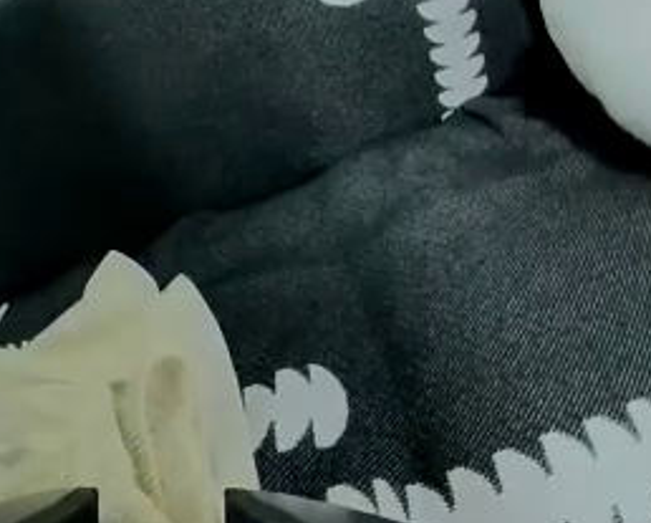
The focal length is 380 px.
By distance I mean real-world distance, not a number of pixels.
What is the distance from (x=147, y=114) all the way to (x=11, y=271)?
8.98 inches

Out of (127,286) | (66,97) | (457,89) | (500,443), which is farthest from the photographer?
(457,89)

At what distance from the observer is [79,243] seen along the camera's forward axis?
31.0 centimetres

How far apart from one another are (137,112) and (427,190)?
0.227 metres

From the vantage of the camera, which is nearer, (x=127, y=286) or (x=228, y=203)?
(x=127, y=286)

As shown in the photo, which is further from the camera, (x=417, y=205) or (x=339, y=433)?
(x=417, y=205)

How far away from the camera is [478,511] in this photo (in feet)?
0.423

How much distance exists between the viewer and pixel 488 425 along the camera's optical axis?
0.149 m

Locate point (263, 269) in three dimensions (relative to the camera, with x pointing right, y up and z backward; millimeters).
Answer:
(-41, -5, -262)

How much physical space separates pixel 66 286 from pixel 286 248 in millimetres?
201

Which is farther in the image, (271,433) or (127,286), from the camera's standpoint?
(127,286)

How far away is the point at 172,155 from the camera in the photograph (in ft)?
0.975

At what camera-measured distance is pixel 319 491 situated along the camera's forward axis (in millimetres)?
138

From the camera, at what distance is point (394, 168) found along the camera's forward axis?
29.4 centimetres

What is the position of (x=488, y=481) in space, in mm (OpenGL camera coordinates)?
(65, -77, -135)

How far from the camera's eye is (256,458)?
14.6cm

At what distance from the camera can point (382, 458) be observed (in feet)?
0.487

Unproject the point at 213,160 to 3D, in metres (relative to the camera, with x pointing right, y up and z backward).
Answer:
(-0.089, 0.086, -0.307)

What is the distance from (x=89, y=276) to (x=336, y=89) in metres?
0.262

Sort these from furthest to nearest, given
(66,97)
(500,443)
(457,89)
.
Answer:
(457,89)
(66,97)
(500,443)

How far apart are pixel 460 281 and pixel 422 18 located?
210 millimetres

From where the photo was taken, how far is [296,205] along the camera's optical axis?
0.998 ft

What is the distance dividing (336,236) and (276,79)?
13.1 centimetres
